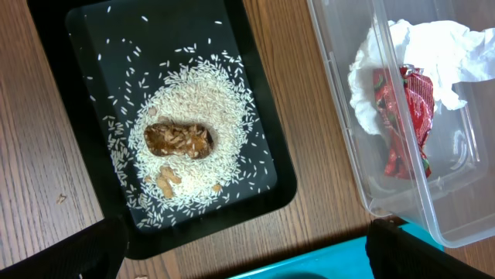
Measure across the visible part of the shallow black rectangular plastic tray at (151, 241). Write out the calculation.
Real size ≈ 18.9 cm
Edges: (75, 133), (261, 66)
Size in pixels = √((261 − 75)² + (133 − 66)²) = 198 px
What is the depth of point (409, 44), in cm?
29.3
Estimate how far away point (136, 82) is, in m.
0.267
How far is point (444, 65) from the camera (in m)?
0.299
